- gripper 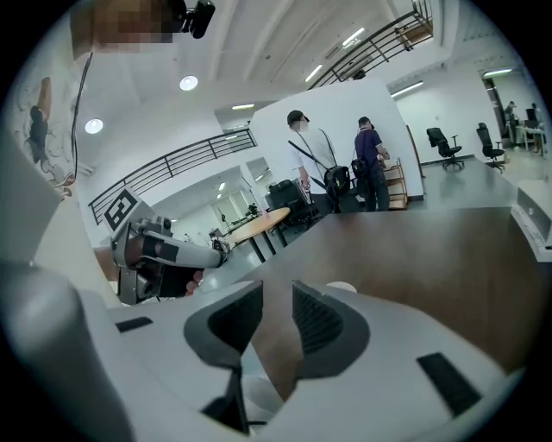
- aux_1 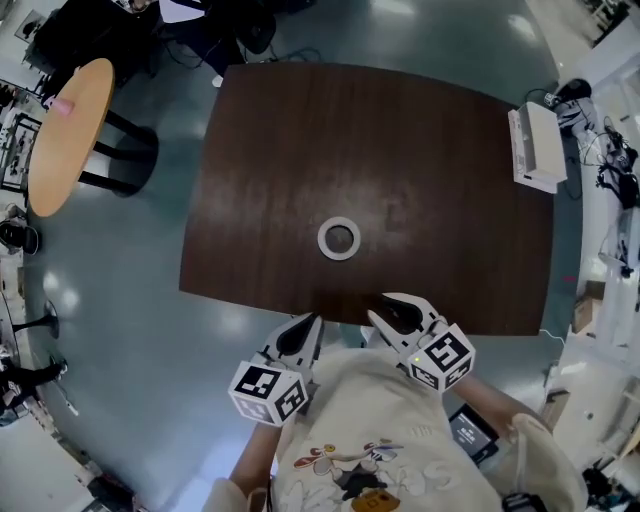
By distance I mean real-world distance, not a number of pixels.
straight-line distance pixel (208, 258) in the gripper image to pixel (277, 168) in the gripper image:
14.5 ft
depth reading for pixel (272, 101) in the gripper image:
15.2 ft
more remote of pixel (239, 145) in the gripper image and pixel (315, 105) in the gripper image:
Pixel (239, 145) in the gripper image
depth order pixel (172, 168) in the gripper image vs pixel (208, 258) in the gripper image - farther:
Pixel (172, 168) in the gripper image
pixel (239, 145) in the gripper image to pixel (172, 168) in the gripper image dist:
8.0 ft
